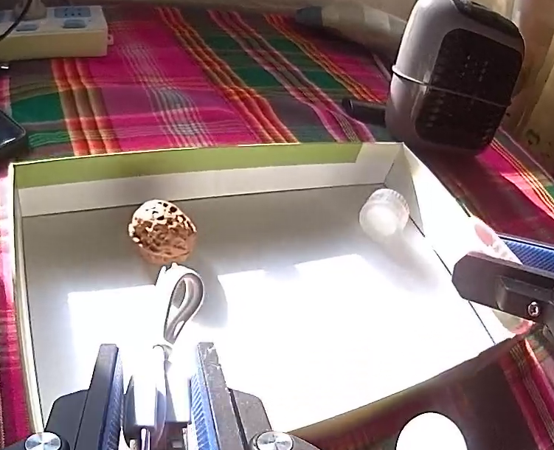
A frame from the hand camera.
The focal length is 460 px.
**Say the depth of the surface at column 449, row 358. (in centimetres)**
It's about 23 cm away.

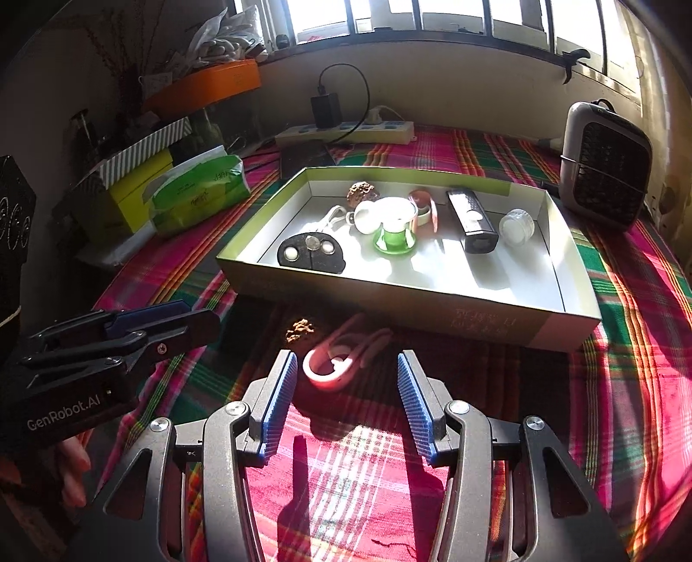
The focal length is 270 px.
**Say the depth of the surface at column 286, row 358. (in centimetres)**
It's about 11 cm away.

